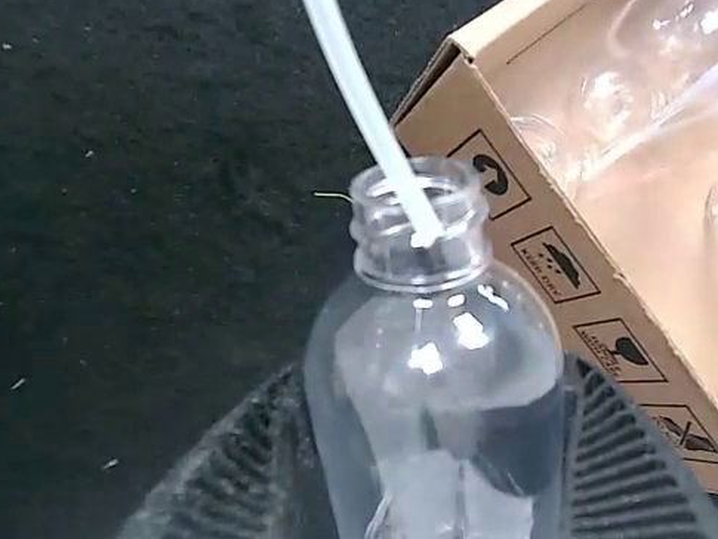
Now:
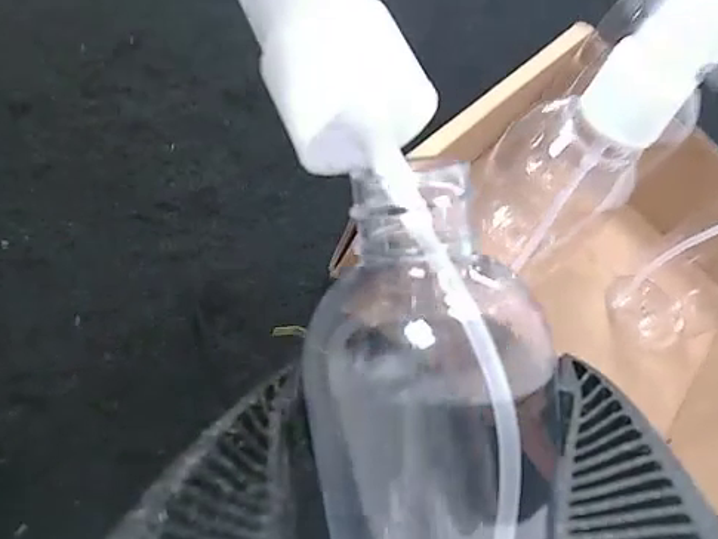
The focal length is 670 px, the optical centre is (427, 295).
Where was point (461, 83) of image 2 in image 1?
out of view
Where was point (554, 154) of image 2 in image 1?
[705, 31]
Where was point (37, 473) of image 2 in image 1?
[36, 322]
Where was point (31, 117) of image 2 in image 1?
out of view
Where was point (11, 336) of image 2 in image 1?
[12, 160]
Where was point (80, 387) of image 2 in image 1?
[89, 230]
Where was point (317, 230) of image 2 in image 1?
[380, 72]
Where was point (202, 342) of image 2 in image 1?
[230, 195]
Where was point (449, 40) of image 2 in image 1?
out of view
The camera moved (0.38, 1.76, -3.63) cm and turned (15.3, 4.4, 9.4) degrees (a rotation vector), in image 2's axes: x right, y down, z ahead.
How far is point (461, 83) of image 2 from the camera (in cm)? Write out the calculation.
In image 1: out of view, so can't triangulate
Depth by eye: about 35.7 cm
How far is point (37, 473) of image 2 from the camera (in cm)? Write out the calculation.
In image 1: (36, 322)
Lens distortion: small
Corrected for the turn = (36, 322) rotated by (-15.3, -4.4, -9.4) degrees = (-38, 591)
Shift in y = 591 - 473 = 118 px
Pixels from centre = 591 - 295 = 296 px
Depth = (focal length * move down - pixels from centre * move ahead) / shift = (670 * 1.76 - 296 * (-3.63)) / 118 = (1179.2 - (-1074.48)) / 118 = 2253.68 / 118 = 19.1 cm
